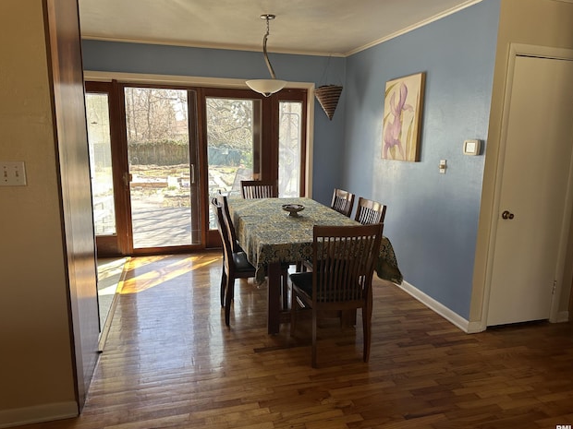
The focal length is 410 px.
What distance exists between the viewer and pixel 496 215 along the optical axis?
9.92 ft

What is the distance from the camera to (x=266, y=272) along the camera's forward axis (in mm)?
3061

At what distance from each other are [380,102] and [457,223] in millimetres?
1730

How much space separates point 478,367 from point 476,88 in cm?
197

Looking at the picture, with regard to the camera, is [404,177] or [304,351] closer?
[304,351]

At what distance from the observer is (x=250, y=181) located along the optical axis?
4.73 metres

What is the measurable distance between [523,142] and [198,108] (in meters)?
3.45

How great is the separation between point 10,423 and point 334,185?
419 centimetres

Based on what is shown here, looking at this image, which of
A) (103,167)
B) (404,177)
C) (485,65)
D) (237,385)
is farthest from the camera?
(103,167)

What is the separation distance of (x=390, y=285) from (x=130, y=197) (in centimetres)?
312

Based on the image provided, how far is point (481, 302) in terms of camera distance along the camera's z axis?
3132 millimetres

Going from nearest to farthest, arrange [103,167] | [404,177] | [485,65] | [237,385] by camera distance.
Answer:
1. [237,385]
2. [485,65]
3. [404,177]
4. [103,167]

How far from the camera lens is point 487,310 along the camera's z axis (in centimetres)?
316

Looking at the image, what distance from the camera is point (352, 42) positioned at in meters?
4.51

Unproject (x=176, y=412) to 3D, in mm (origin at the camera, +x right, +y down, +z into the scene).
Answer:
(-588, 1058, 2186)

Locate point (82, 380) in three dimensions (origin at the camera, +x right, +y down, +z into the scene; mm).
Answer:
(-1124, 917, 2269)

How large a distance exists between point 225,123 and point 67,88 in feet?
9.44

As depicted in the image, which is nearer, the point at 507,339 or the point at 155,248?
the point at 507,339

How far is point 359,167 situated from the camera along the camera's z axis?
490 centimetres

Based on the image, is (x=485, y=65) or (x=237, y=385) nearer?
(x=237, y=385)

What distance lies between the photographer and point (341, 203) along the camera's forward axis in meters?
3.99

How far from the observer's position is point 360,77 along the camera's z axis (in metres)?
4.80

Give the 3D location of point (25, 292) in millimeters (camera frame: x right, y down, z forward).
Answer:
(-1297, 390, 2045)
